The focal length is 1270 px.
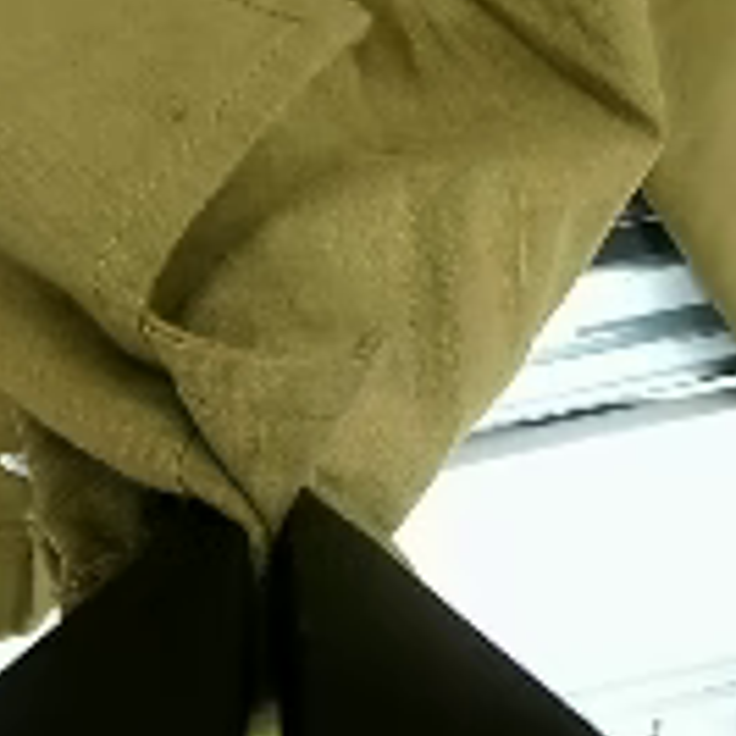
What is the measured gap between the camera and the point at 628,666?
371mm

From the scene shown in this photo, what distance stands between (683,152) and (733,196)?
0.72 inches

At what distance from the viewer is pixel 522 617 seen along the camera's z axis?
362 mm

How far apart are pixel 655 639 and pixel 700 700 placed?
0.071ft

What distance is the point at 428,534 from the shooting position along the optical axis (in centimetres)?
35.1

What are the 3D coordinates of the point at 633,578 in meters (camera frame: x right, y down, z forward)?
(0.075, 0.059, 0.366)

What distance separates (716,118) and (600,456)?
9.5 centimetres

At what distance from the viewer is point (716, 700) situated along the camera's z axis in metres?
0.373

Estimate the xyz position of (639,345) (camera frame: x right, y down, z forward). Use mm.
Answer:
(73, -6, 353)

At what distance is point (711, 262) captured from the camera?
342 millimetres

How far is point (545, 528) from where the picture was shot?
358 mm

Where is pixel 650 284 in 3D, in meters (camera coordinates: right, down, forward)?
(0.076, -0.022, 0.350)

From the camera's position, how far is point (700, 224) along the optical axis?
0.338 meters

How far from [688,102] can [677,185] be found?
0.021 metres

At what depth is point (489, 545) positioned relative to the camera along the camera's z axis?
356mm

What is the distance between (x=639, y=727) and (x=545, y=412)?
9.7 centimetres

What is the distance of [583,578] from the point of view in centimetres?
36.4
